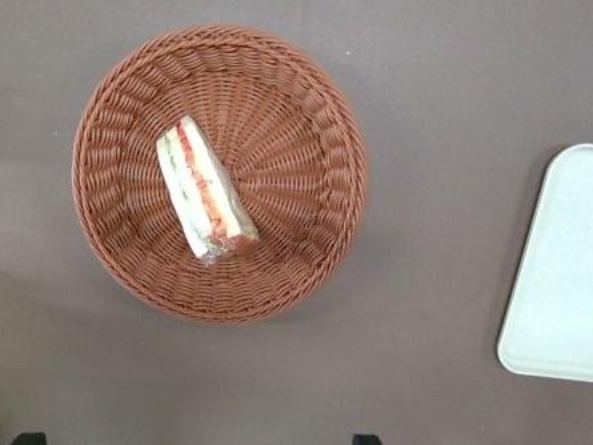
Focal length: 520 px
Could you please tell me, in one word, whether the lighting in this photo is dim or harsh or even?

Even

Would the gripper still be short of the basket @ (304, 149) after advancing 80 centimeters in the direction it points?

no

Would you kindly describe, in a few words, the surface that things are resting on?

A plain grey-brown surface

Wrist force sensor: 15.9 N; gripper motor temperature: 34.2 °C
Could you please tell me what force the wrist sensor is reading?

15.9 N

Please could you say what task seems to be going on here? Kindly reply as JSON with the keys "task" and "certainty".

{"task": "moving a sandwich into or out of a basket", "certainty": "likely"}

